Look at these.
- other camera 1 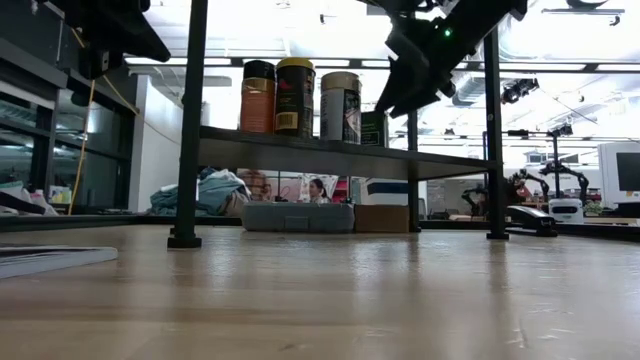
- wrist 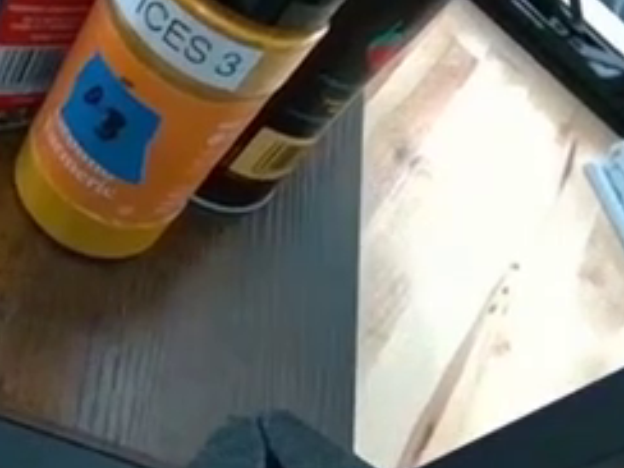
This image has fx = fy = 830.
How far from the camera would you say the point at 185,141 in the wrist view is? Approx. 17.7 centimetres.
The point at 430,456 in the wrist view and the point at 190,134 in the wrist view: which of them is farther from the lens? The point at 430,456 in the wrist view.
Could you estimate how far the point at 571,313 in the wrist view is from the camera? Approx. 54.7 centimetres.
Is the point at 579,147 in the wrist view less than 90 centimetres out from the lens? Yes.
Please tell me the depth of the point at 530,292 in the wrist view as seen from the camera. Approx. 53.5 centimetres.
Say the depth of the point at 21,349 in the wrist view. Approx. 18.1 centimetres.
